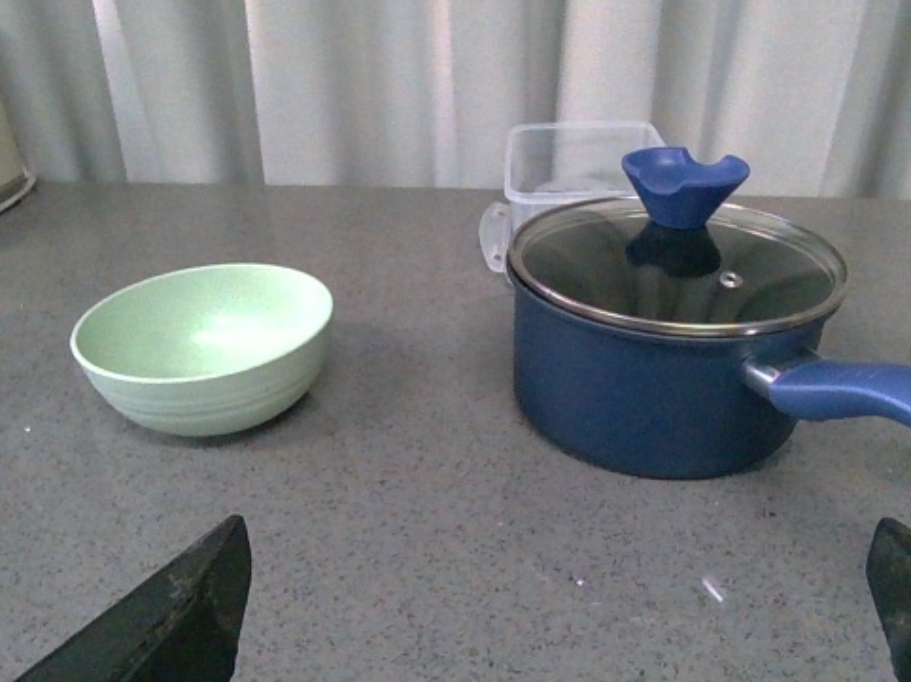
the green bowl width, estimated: 0.125 m
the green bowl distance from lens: 0.453 m
